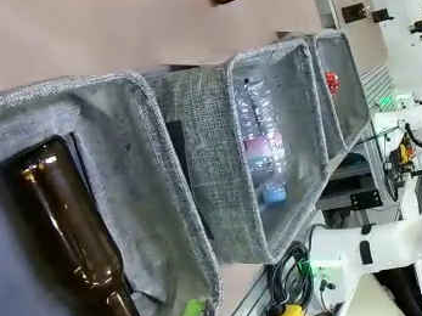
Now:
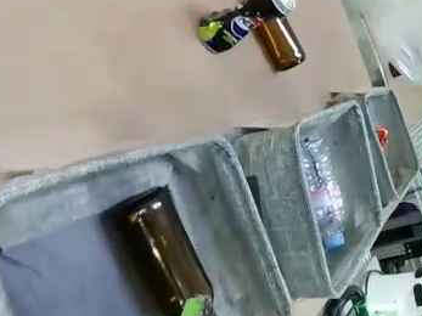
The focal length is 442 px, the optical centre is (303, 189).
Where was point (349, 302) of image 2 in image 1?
[292, 258]
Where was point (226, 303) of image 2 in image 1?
[144, 270]
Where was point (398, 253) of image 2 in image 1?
[343, 205]
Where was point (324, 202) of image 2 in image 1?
[263, 152]
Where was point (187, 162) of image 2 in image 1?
[97, 104]
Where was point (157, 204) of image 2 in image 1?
[51, 158]
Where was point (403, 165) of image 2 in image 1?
[352, 115]
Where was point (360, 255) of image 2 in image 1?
[303, 213]
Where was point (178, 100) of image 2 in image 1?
[94, 32]
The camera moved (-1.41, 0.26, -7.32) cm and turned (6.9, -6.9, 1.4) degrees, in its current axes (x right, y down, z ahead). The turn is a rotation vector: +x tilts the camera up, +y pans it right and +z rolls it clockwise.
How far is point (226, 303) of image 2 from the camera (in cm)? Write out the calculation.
Same point in image 1: (144, 270)
Lens distortion: too large to triangulate
Depth by eye ≈ 46.6 cm
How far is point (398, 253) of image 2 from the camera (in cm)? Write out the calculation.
Same point in image 1: (343, 205)
Lens distortion: small
Corrected for the turn = (343, 205) rotated by (-6.9, 6.9, -1.4) degrees = (399, 258)
Parallax in y = 258 - 253 = 5 px, too small to triangulate
Depth by eye ≈ 216.9 cm
